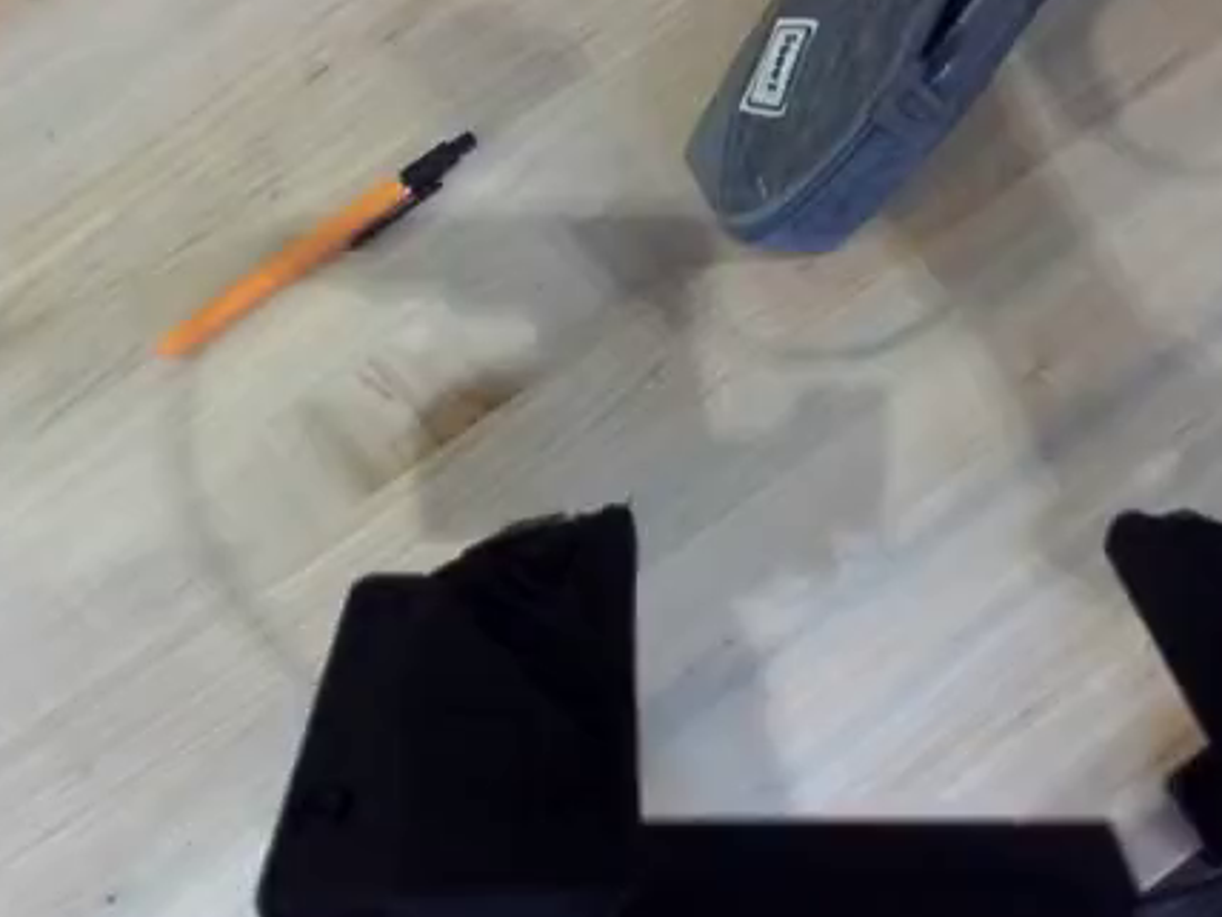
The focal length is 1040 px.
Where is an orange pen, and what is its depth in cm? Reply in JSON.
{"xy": [352, 227], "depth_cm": 40.7}
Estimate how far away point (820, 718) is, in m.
0.460
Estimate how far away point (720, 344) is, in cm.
43.8
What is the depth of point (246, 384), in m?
0.411
